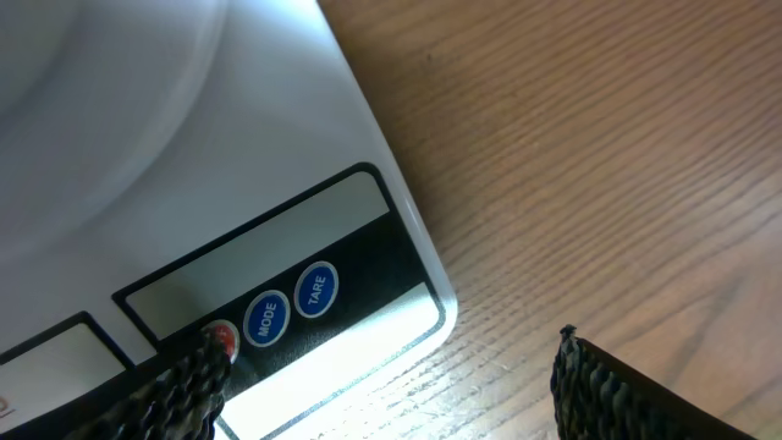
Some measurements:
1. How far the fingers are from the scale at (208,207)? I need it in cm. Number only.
5.6
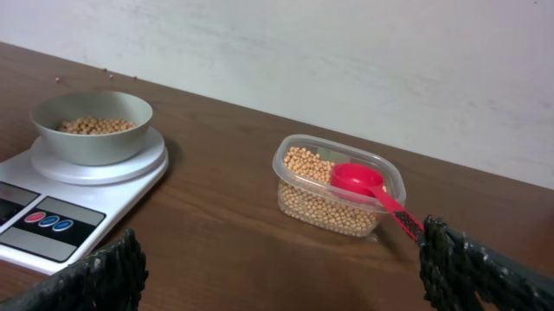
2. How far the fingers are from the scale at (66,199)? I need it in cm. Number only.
27.8
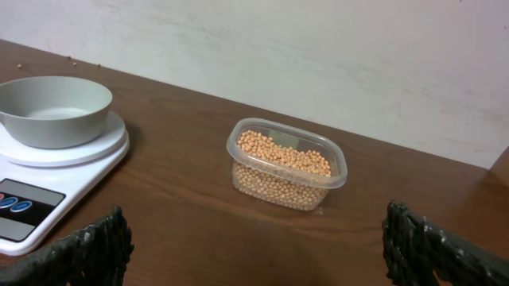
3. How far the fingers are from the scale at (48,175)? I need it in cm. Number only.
28.4
